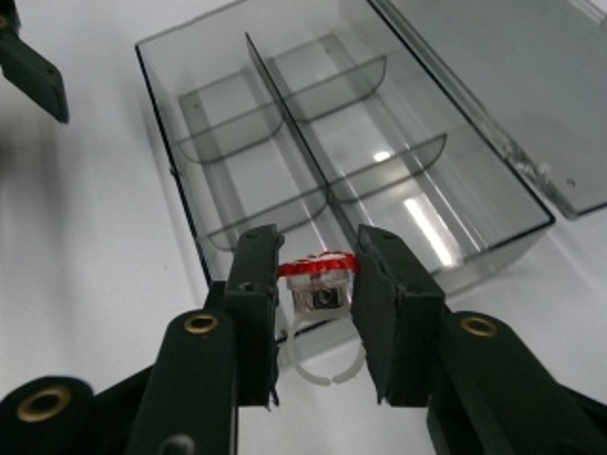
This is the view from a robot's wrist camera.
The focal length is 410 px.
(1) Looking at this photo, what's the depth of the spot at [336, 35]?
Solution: ~10.3 inches
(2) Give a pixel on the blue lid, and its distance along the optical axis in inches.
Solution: not found
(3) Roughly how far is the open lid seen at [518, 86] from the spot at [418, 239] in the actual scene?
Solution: ~4.2 inches
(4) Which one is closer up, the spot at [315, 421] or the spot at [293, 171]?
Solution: the spot at [315, 421]
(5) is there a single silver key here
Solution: no
